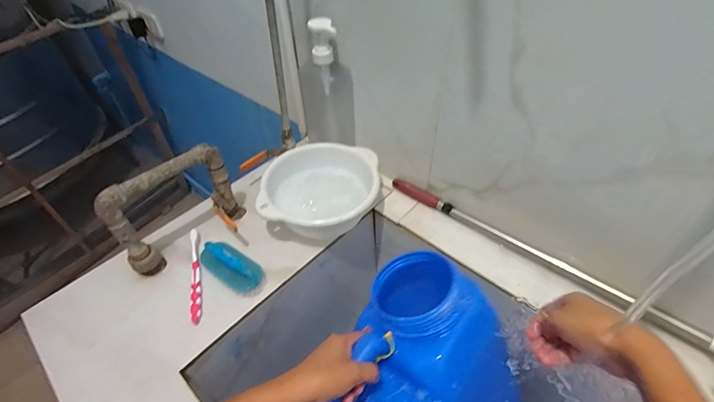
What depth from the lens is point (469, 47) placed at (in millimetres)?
497

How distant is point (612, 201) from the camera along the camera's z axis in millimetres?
456

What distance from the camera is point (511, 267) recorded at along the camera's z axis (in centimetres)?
57.6

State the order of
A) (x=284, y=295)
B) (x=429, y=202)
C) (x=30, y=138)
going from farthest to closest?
(x=30, y=138) → (x=429, y=202) → (x=284, y=295)

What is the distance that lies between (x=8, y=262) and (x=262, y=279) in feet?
5.99

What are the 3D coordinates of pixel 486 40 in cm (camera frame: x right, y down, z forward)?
(16.2, -20.1, 47.1)

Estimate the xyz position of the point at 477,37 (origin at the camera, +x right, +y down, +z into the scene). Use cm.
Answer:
(15.3, -20.8, 47.9)

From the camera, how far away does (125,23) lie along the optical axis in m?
1.20

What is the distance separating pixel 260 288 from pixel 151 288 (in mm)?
187

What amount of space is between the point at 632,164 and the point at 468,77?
22.6cm

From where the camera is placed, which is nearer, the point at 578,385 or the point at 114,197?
the point at 578,385

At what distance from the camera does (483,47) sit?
18.91 inches

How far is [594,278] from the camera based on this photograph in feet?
1.63

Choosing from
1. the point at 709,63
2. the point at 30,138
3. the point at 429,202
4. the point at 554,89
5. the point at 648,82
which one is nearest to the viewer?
the point at 709,63

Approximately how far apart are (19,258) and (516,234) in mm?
2132

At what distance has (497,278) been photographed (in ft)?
1.88

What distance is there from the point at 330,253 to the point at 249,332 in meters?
0.19

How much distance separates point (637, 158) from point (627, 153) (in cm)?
1.1

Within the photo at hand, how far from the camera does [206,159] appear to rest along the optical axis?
565 millimetres

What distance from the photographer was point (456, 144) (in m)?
0.59

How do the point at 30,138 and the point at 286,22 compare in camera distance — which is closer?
the point at 286,22

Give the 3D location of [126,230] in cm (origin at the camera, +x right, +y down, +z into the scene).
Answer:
(-34.2, 4.5, 51.9)
